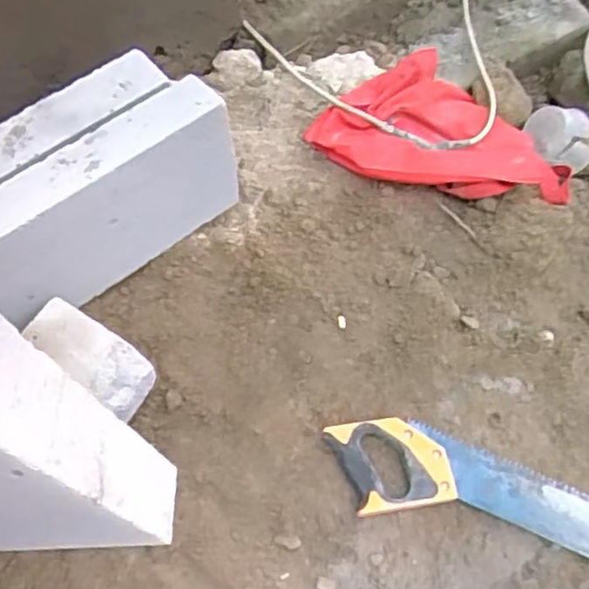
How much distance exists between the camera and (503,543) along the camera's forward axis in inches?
30.75

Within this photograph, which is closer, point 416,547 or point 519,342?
point 416,547

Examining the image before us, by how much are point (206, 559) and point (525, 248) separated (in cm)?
61.2

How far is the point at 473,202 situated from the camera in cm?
100.2

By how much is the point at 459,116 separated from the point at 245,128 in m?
0.354

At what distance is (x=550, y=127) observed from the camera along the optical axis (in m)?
1.085

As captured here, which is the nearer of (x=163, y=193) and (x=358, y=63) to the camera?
(x=163, y=193)

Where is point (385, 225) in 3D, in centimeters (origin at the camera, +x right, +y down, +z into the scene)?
(14.0, -10.6, 100.7)

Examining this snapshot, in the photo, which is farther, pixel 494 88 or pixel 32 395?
pixel 494 88

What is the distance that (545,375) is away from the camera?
884 mm

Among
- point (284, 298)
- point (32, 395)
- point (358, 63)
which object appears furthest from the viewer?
point (358, 63)

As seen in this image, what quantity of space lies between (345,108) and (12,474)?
78.5 cm

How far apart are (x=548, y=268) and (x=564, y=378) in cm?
17.5

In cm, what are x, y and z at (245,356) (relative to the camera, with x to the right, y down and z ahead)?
(-6.7, 8.6, 89.5)

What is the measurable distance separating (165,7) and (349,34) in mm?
353

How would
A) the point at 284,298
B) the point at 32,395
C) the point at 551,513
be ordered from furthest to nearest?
the point at 284,298 > the point at 551,513 > the point at 32,395

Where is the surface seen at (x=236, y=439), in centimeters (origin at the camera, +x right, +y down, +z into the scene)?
(-7.4, 18.4, 82.8)

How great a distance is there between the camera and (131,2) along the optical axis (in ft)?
3.298

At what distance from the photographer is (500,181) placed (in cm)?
96.3

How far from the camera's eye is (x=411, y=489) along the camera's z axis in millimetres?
789

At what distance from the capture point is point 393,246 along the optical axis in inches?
39.11

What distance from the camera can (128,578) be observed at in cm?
76.8

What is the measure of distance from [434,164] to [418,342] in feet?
0.949
